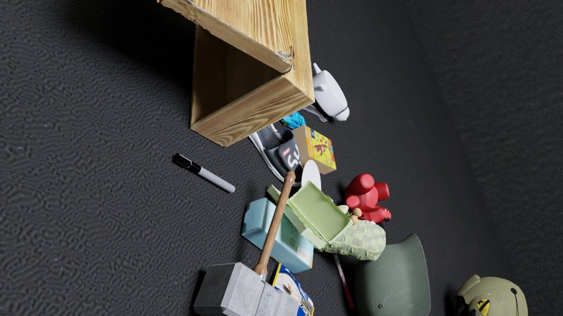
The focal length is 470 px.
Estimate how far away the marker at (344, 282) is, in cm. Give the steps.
Edges: (334, 254), (352, 309)
Real size across the view: about 14.1 cm
Size in pixels = sqrt((352 - 334)^2 + (309 - 254)^2) = 58 px
Depth = focal length * real size / size in pixels = 470 * 14.1 / 58 = 114.3 cm
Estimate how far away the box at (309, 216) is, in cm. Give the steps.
Edges: (271, 185), (331, 244)
Real size across the view: about 17.2 cm
Size in pixels = sqrt((331 - 271)^2 + (244 - 185)^2) = 84 px
Depth = focal length * real size / size in pixels = 470 * 17.2 / 84 = 96.2 cm
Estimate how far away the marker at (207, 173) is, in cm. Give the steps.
Edges: (173, 156), (234, 191)
Real size across the view: about 13.0 cm
Size in pixels = sqrt((234 - 173)^2 + (191 - 156)^2) = 70 px
Depth = focal length * real size / size in pixels = 470 * 13.0 / 70 = 87.3 cm
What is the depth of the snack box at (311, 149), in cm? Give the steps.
Edges: (308, 126), (323, 174)
Real size across the view: about 12.9 cm
Size in pixels = sqrt((323 - 308)^2 + (174 - 126)^2) = 50 px
Depth = focal length * real size / size in pixels = 470 * 12.9 / 50 = 121.3 cm
